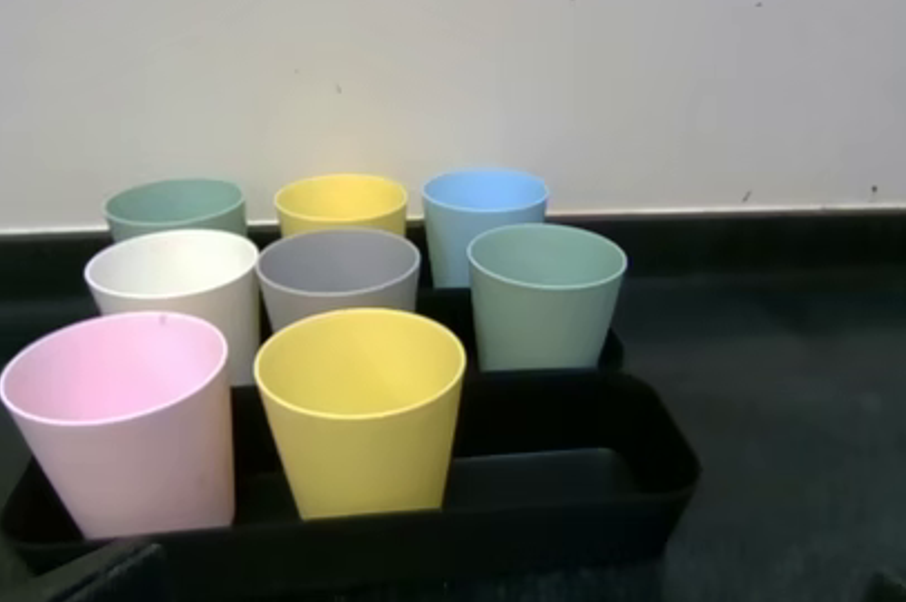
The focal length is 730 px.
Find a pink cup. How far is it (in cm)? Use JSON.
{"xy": [117, 386], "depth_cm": 28.0}
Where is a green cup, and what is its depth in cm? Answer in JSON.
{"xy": [170, 204], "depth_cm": 42.8}
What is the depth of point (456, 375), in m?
0.270
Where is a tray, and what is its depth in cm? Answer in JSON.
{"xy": [572, 480], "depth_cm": 34.1}
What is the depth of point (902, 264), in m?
0.552
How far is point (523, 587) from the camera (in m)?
0.291
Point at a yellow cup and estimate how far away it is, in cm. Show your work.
Pixel: (360, 371)
Endpoints: (356, 311), (371, 511)
Apparent size = √((371 − 356)² + (511 − 311)²) = 201 px
Physical size ≈ 8.0 cm
Distance = focal length × physical size ÷ apparent size = 730 × 8.0 ÷ 201 = 29.1 cm
